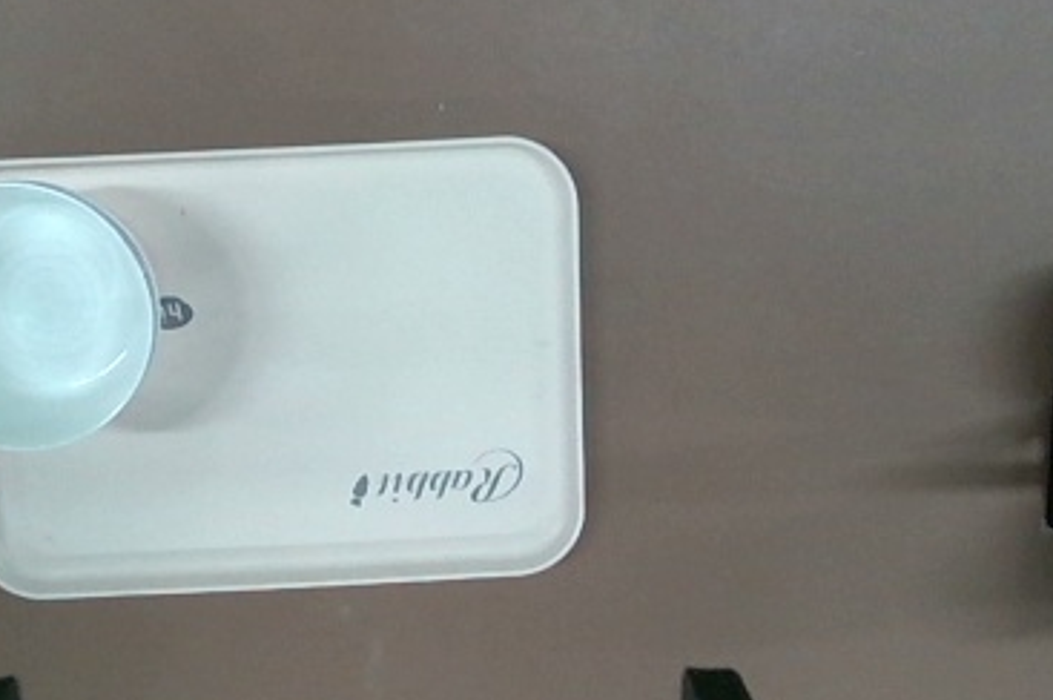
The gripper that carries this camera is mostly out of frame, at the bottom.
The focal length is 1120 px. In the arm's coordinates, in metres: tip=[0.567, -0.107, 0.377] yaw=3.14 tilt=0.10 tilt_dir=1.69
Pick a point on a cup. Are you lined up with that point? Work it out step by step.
Cup: pixel (21, 291)
Going straight down, the gripper lands at: (397, 256)
Offset right in the image ≈ -0.176 m
Offset up in the image ≈ -0.009 m
Image right, in the arm's axes = (cos(yaw), sin(yaw)) = (cos(3.14), sin(3.14)) = (-1.000, 0.002)
Image up, in the arm's axes = (-sin(yaw), cos(yaw)) = (-0.002, -1.000)
Move = offset right · image right + offset up · image up = -0.176 · (-1.000, 0.002) + (-0.009) · (-0.002, -1.000) = (0.176, 0.009) m
Goal = tip + move = (0.567, -0.107) + (0.176, 0.009) = (0.743, -0.098) m
Distance to move = √(0.176² + 0.009²) = 0.176 m
Lined up (within 0.02 m)? 0.176 ≥ 0.02, so no
